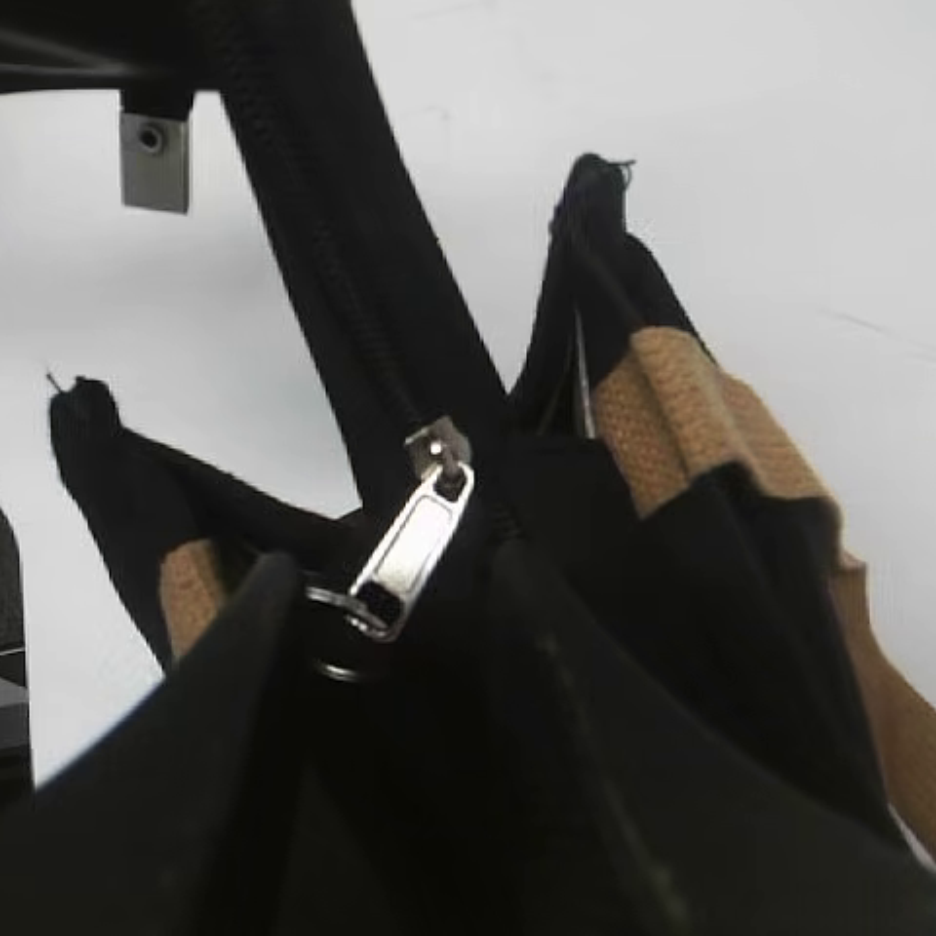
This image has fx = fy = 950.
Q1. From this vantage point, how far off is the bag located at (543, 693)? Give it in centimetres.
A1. I'd estimate 9.1 centimeters.

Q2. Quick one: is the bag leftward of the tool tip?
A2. No

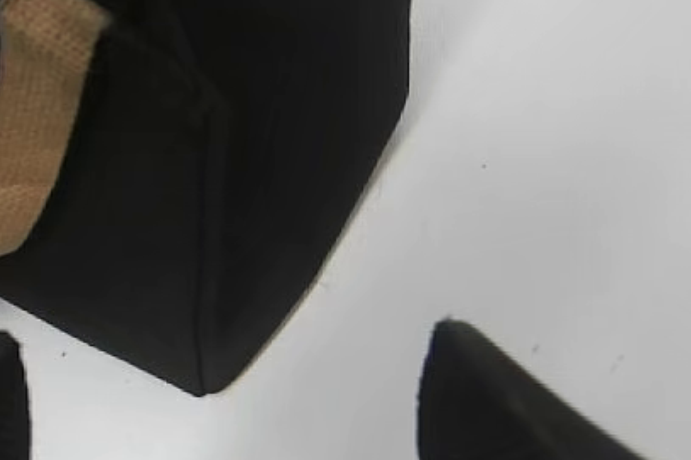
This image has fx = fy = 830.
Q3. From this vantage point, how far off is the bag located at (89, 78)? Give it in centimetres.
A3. I'd estimate 19.4 centimeters.

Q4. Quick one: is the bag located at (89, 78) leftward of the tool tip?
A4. Yes

